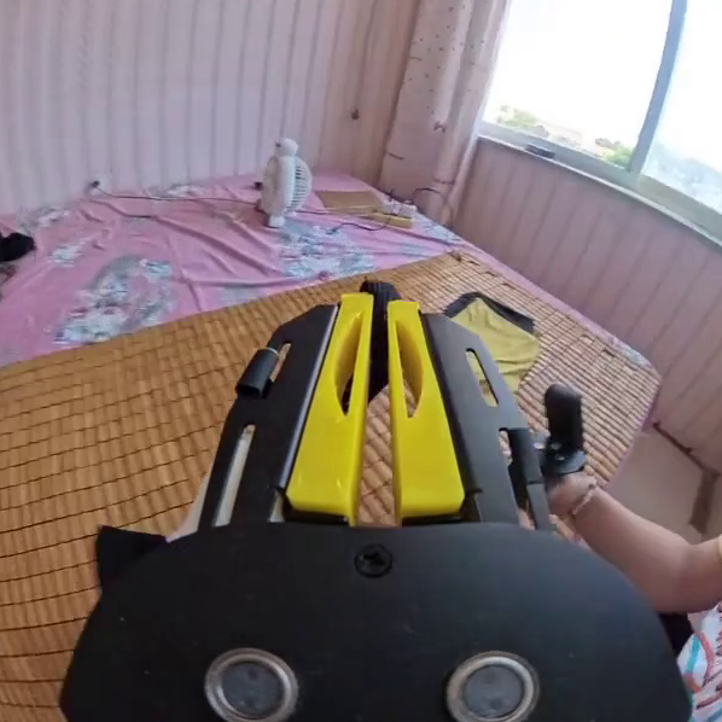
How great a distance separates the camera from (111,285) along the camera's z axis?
3.224 feet

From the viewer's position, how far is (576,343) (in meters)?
1.05

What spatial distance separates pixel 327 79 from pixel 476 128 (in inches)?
41.35

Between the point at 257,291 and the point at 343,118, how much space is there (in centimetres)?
170.3

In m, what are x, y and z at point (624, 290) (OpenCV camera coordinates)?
(1.421, -0.321, 1.464)

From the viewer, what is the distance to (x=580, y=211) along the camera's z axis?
1504 millimetres

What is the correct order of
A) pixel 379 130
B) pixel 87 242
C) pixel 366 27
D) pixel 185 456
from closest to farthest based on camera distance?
1. pixel 185 456
2. pixel 87 242
3. pixel 366 27
4. pixel 379 130

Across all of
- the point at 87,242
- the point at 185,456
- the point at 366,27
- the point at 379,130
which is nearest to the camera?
the point at 185,456

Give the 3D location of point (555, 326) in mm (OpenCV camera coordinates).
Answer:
(712, -104, 1117)

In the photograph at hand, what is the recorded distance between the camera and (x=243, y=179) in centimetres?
184.9

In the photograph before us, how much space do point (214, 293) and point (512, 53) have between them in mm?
2445

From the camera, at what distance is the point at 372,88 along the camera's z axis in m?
1.87

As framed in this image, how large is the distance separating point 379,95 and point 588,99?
144.5 cm

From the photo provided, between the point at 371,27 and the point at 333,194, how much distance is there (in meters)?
1.28

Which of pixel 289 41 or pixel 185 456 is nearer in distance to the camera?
pixel 185 456

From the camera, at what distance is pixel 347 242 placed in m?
1.41

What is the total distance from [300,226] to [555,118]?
1764mm

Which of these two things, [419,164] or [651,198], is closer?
[651,198]

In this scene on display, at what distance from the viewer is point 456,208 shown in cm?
212.1

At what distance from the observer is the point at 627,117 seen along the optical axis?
120.8 cm

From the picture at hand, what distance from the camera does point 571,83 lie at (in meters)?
1.36

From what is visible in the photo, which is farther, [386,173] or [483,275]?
[386,173]

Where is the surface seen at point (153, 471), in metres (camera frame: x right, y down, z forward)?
(-0.409, 0.233, 0.603)
